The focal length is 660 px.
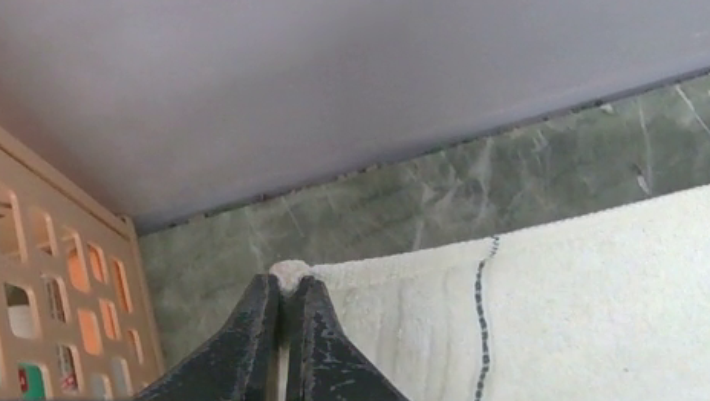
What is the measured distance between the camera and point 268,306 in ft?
0.399

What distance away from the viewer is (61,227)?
20.6cm

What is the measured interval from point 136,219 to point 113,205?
0.76 inches

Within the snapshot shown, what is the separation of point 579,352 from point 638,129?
0.108m

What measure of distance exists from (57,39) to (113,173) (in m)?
0.080

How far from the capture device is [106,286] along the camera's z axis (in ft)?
0.747

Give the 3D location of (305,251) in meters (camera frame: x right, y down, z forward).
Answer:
(-0.021, 0.021, 0.275)

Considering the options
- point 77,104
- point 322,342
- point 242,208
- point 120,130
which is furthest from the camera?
point 242,208

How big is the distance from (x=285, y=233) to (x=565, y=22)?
0.134 metres

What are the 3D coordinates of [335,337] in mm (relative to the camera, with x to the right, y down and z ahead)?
(-3, 22, 106)

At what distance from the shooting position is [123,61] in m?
0.182

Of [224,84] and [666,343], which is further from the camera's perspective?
[666,343]

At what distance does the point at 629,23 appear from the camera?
0.247 metres

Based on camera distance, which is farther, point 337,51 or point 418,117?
point 418,117

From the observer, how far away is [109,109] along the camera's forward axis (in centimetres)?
20.2

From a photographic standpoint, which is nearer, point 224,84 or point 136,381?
point 224,84

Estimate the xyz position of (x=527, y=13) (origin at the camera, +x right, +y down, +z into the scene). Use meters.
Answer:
(0.056, -0.061, 0.219)

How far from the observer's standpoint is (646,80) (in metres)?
0.293

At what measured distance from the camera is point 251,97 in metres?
0.219

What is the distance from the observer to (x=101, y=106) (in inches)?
7.81

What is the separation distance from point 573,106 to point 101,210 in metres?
0.202

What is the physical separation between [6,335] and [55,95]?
2.86 inches

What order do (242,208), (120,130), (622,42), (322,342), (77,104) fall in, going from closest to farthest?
1. (322,342)
2. (77,104)
3. (120,130)
4. (622,42)
5. (242,208)
